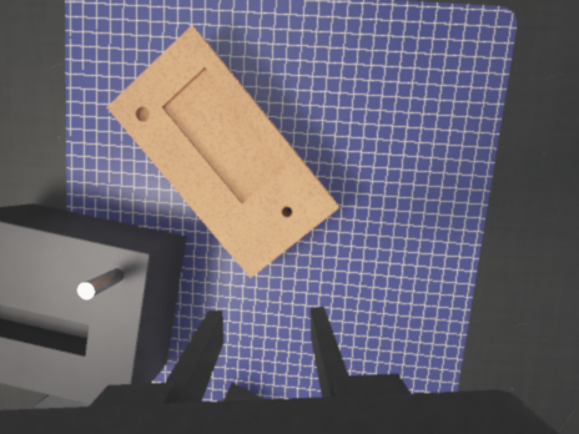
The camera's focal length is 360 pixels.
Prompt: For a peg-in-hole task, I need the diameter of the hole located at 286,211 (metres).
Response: ~0.007 m

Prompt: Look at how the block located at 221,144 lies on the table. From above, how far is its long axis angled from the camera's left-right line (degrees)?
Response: ~50°

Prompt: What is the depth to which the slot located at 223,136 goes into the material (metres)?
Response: ~0.004 m

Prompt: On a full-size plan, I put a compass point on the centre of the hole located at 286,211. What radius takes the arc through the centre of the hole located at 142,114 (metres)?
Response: ~0.113 m

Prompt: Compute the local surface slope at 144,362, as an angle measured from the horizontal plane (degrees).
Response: ~90°

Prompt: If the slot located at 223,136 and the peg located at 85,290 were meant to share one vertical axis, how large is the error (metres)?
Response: ~0.104 m

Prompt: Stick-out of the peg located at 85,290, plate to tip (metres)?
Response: ~0.030 m

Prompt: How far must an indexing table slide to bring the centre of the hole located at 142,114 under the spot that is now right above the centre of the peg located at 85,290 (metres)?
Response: ~0.100 m

